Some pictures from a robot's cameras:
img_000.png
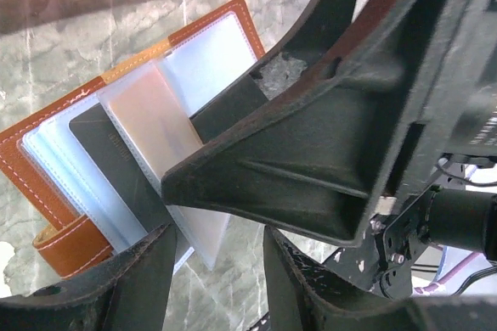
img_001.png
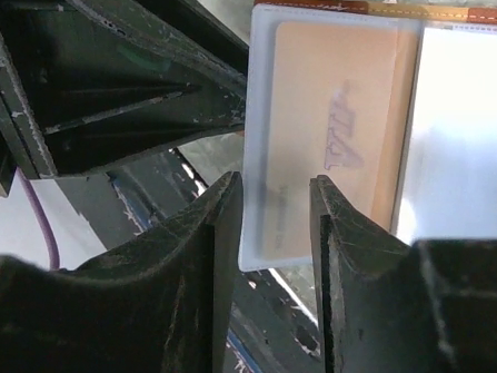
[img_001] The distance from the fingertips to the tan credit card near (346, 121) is 30 mm.
